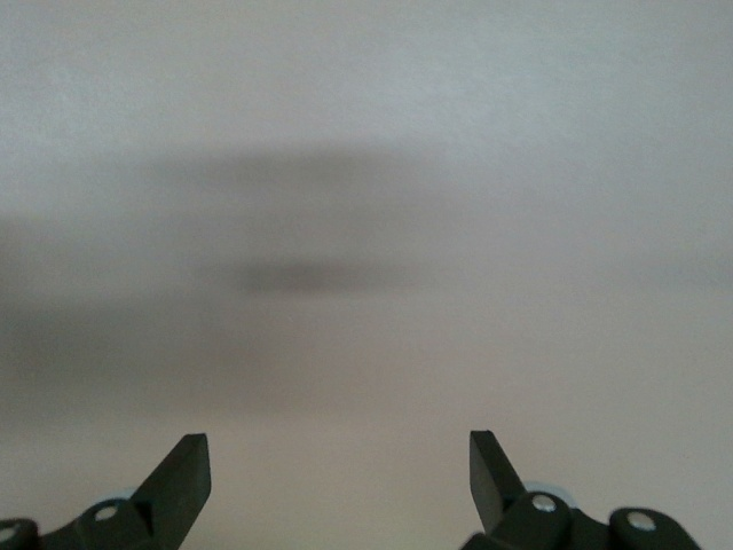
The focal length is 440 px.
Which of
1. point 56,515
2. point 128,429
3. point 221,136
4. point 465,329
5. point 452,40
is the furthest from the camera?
point 56,515

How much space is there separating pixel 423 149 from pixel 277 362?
0.888 feet

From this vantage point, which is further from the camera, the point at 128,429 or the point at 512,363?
the point at 128,429

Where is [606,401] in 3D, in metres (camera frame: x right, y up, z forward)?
(0.259, -0.136, 0.480)

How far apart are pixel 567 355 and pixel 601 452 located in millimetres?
134

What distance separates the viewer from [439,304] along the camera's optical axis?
1.491ft

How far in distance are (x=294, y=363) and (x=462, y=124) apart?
11.74 inches

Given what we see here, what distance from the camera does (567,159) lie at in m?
0.403

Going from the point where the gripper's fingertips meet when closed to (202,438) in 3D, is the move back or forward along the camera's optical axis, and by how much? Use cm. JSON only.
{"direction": "back", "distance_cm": 1.8}

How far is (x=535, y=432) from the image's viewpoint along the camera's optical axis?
497 mm

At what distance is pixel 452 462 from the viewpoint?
0.517m

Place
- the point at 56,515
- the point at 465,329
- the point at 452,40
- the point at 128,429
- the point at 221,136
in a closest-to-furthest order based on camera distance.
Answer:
the point at 452,40
the point at 221,136
the point at 465,329
the point at 128,429
the point at 56,515

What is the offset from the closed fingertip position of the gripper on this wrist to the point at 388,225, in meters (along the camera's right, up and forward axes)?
(0.030, 0.110, 0.267)

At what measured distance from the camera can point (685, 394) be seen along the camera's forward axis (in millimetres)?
472

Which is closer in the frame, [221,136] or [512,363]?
[221,136]

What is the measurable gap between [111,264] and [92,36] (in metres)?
0.213

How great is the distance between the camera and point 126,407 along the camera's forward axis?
0.516 meters

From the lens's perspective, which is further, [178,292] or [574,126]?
[178,292]

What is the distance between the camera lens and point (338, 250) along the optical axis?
0.442 meters

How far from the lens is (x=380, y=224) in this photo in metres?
0.431

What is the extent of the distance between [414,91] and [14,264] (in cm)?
44.8

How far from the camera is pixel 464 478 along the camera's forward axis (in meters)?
0.523

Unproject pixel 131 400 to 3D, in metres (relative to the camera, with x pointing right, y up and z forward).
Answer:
(-0.278, -0.144, 0.513)

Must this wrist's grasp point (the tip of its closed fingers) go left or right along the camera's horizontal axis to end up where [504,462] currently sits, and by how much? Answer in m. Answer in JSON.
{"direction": "right", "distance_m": 0.049}

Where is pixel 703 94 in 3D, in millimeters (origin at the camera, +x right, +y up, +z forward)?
(289, 157, 379)

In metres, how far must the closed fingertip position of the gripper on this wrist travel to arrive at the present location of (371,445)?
0.376

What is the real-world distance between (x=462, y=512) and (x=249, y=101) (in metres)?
0.520
